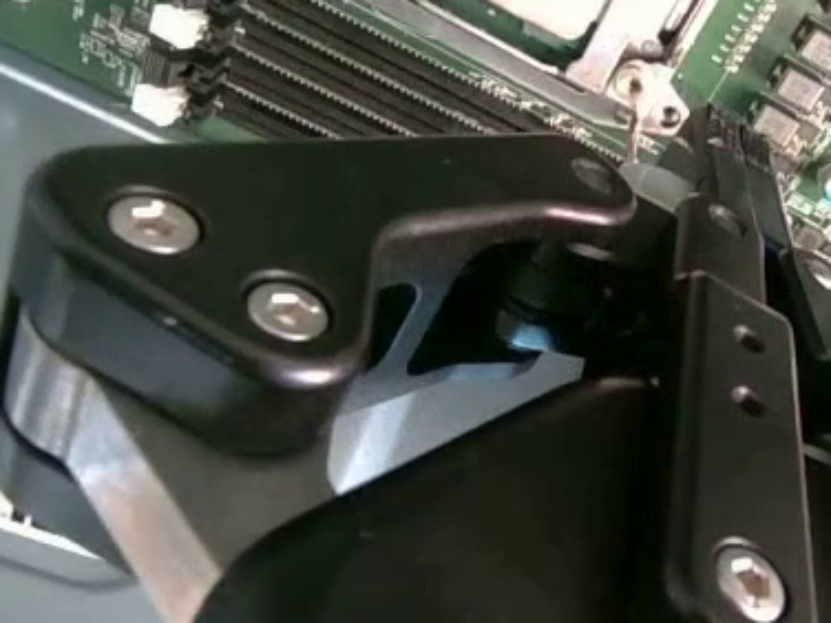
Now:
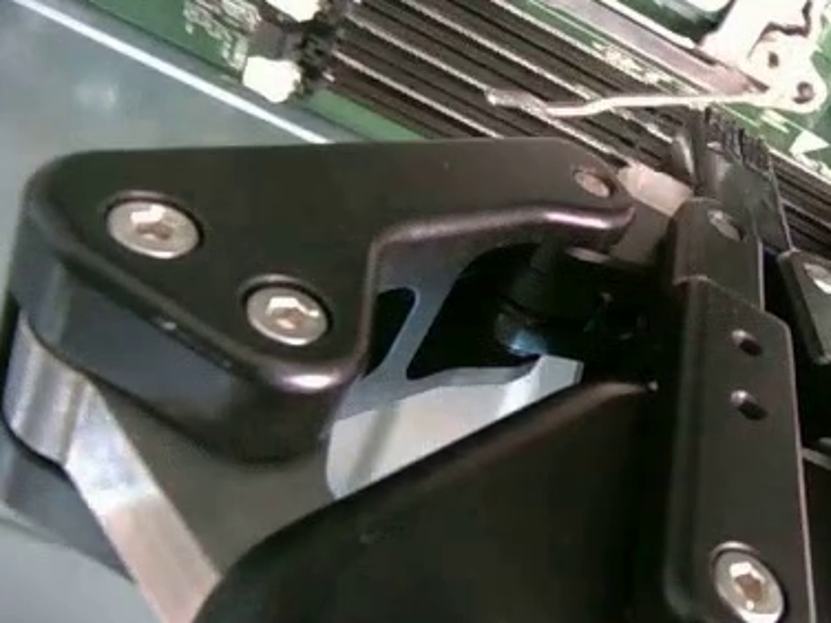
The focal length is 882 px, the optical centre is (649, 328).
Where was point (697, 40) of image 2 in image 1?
[563, 68]
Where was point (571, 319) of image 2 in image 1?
moved
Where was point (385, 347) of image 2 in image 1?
on the gripper
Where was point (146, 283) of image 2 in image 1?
on the gripper
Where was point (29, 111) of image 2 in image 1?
out of view
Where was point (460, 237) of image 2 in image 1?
on the gripper
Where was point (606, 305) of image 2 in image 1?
moved
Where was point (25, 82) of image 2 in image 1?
out of view
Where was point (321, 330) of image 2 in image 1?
on the gripper
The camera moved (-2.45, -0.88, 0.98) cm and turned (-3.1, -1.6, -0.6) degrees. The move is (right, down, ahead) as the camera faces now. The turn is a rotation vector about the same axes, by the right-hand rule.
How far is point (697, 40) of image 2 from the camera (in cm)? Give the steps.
Match in image 1: (563, 68)
Lens distortion: small
With the camera's turn undone = (563, 68) rotated by (3.1, 1.6, 0.6) degrees = (590, 15)
Parallax in x = 590 - 697 = -107 px
Pixels from centre = 590 - 649 = -59 px
Depth = (focal length × move right - pixels from centre × move ahead) / parallax = (882 × (-2.45) - (-59) × 0.98) / (-107) = (-2160.9 - (-57.82)) / (-107) = -2103.08 / (-107) = 19.7 cm
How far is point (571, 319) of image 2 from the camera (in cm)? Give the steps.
Match in image 1: it moved, so can't triangulate
Depth by eye ≈ 12.0 cm
